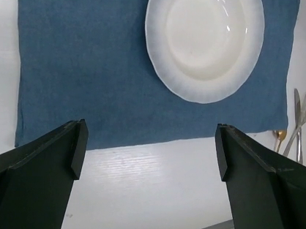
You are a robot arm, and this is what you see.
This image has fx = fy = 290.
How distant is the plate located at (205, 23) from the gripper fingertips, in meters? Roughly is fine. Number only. 0.31
